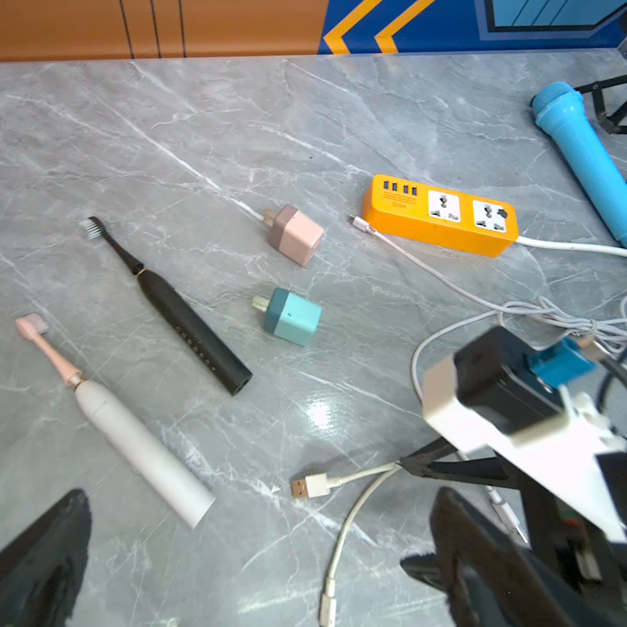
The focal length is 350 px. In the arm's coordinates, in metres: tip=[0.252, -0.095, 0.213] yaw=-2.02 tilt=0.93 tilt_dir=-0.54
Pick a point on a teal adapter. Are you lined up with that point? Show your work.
Teal adapter: pixel (293, 314)
Where the gripper would land if lowered straight down: (234, 497)
Offset right in the image ≈ 0.043 m
Offset up in the image ≈ 0.129 m
Image right, in the arm's axes = (cos(yaw), sin(yaw)) = (cos(-2.02), sin(-2.02)) = (-0.434, -0.901)
Image up, in the arm's axes = (-sin(yaw), cos(yaw)) = (0.901, -0.434)
Move = offset right · image right + offset up · image up = 0.043 · (-0.434, -0.901) + 0.129 · (0.901, -0.434) = (0.098, -0.095) m
New position = tip + move = (0.252, -0.095) + (0.098, -0.095) = (0.350, -0.190) m
Distance to move = √(0.098² + (-0.095)²) = 0.136 m
Lined up (within 0.02 m)? 0.136 ≥ 0.02, so no
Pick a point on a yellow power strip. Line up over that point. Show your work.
Yellow power strip: pixel (439, 216)
Where the gripper would land if lowered straight down: (234, 497)
Offset right in the image ≈ 0.206 m
Offset up in the image ≈ 0.246 m
Image right, in the arm's axes = (cos(yaw), sin(yaw)) = (cos(-2.02), sin(-2.02)) = (-0.434, -0.901)
Image up, in the arm's axes = (-sin(yaw), cos(yaw)) = (0.901, -0.434)
Move = offset right · image right + offset up · image up = 0.206 · (-0.434, -0.901) + 0.246 · (0.901, -0.434) = (0.132, -0.292) m
New position = tip + move = (0.252, -0.095) + (0.132, -0.292) = (0.384, -0.387) m
Distance to move = √(0.132² + (-0.292)²) = 0.320 m
Lined up before the move (within 0.02 m)? 0.320 ≥ 0.02, so no
